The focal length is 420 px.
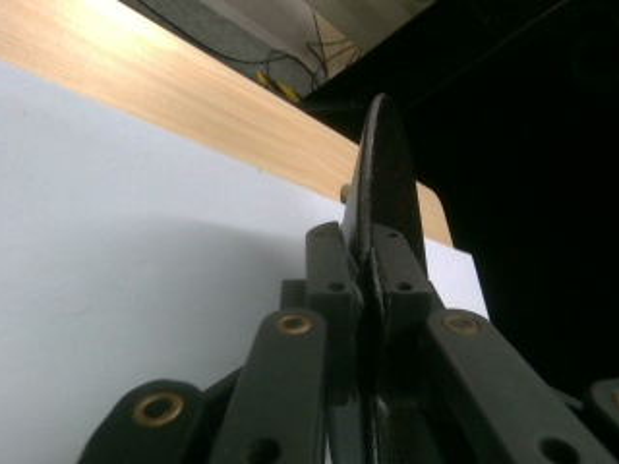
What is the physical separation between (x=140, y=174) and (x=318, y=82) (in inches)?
79.09

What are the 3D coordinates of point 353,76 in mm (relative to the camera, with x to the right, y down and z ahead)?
(142, -505, 1361)

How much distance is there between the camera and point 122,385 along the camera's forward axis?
173 mm

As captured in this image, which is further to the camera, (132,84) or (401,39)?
(401,39)

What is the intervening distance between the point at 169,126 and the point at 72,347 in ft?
0.517

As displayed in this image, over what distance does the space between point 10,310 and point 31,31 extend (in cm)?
15.6

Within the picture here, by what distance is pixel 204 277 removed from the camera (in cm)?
22.3

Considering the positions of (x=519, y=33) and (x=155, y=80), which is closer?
(x=155, y=80)

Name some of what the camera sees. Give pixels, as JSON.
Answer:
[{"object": "plate", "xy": [389, 182]}]

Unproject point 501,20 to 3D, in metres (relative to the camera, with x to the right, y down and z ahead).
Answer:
(0.535, -0.588, 1.157)

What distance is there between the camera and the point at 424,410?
0.256ft

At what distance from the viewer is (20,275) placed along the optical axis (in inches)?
6.18

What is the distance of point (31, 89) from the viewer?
0.184 m

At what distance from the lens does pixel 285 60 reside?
1916 mm

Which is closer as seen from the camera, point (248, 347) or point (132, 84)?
point (248, 347)

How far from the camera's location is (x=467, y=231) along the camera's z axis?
1204 mm

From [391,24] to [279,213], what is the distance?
5.104 feet

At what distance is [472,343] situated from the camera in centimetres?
6.6
